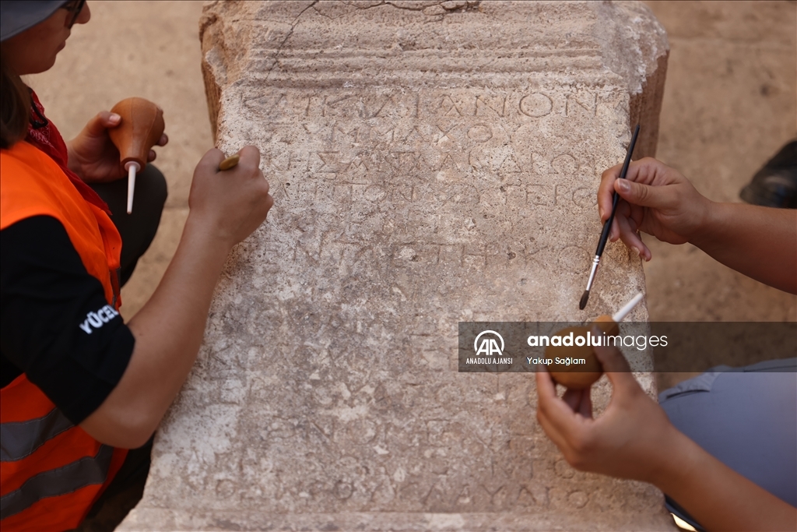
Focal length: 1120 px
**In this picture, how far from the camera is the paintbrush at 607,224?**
108.5 cm

